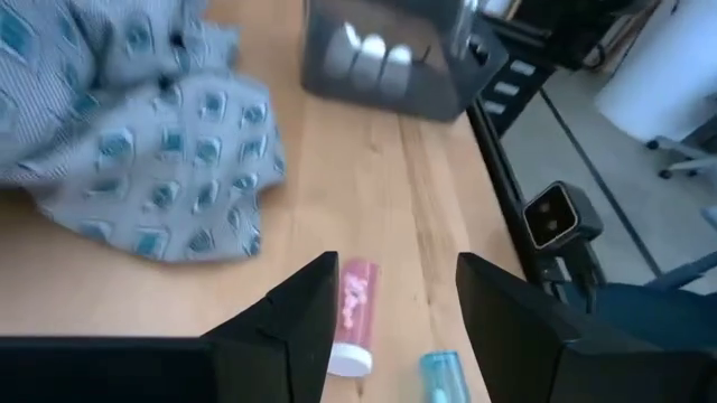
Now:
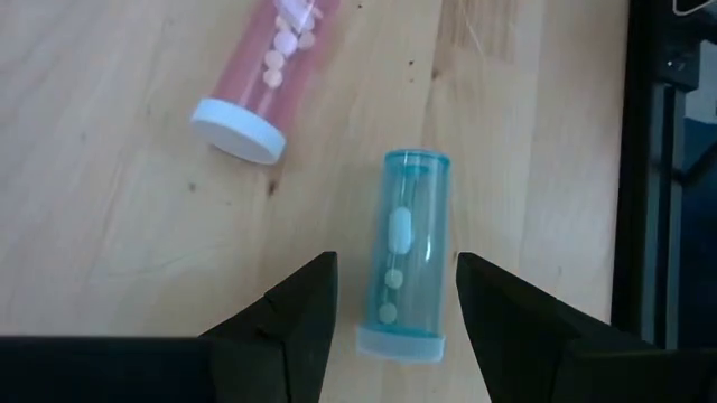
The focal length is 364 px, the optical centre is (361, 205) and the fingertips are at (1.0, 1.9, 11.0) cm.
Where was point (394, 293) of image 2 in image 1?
out of view
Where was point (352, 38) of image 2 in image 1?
[381, 292]
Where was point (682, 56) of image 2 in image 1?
[551, 266]
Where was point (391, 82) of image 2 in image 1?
[408, 312]
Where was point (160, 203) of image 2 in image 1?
out of view
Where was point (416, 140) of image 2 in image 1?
[432, 345]
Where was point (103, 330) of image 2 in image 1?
out of view
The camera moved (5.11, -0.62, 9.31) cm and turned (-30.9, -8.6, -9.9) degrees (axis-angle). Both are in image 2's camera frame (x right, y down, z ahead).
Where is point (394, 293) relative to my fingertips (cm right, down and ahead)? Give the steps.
Match in image 1: out of view, so can't triangulate
Depth by eye ≈ 11.2 cm
Right of the camera = (x - centre x) · depth / focal length = (394 - 361) · 11.2 / 364 = 1.0 cm
Down from the camera = (y - centre y) · depth / focal length = (293 - 205) · 11.2 / 364 = 2.7 cm
Offset = (right, down, depth) - fingertips = (1.0, 2.7, 11.2) - (1.0, 1.9, 11.0) = (0.0, 0.8, 0.2) cm
Is that point where the fingertips would close? yes
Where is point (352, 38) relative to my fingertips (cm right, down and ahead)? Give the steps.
Match in image 1: (381, 292)
Lens distortion: small
Corrected for the turn = (381, 292) rotated by (30.9, 8.6, 9.9) degrees = (440, 98)
Shift in x = 440 - 352 = 88 px
Pixels from centre = 440 - 361 = 79 px
Depth = (focal length · move right - pixels from centre · move ahead) / shift = (364 · 5.11 - 79 · 9.31) / 88 = (1860.04 - 735.49) / 88 = 1124.55 / 88 = 12.8 cm
Right of the camera = (x - centre x) · depth / focal length = (352 - 361) · 12.8 / 364 = -0.3 cm
Down from the camera = (y - centre y) · depth / focal length = (38 - 205) · 12.8 / 364 = -5.9 cm
Offset = (right, down, depth) - fingertips = (-0.3, -5.9, 12.8) - (1.0, 1.9, 11.0) = (-1.3, -7.8, 1.8) cm
Is that point where the fingertips would close? no
